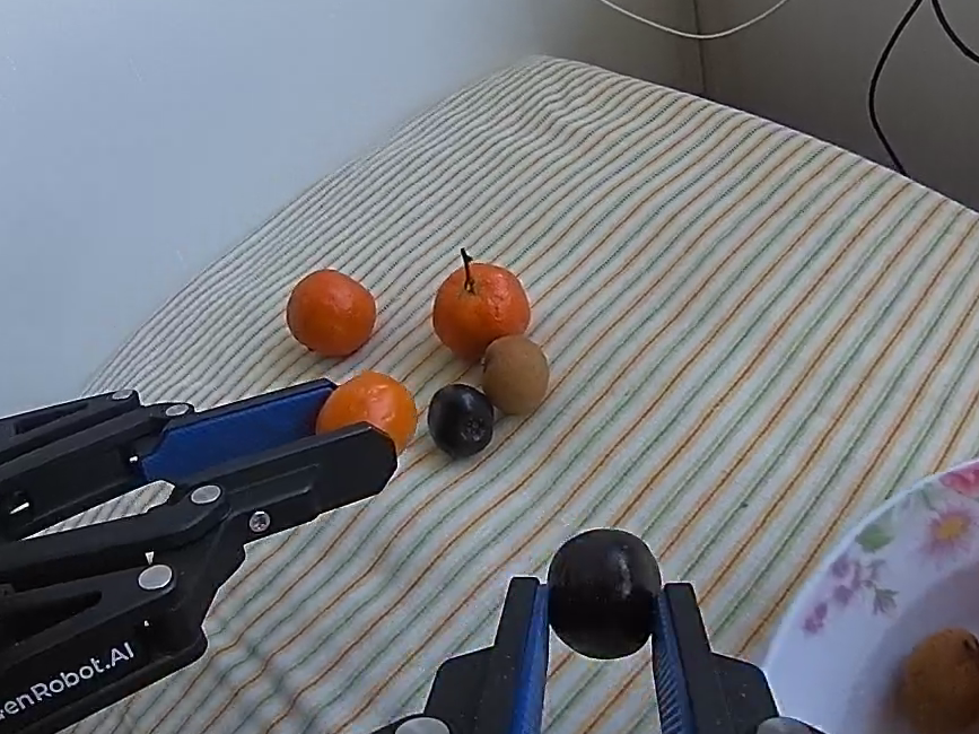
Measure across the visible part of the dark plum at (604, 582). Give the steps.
Actual span ≈ 2.4 cm
Endpoints: (604, 529), (604, 660)
Span in the image = 660 - 529 = 131 px
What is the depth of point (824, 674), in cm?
15.3
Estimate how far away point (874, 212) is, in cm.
27.2
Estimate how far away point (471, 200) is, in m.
0.33
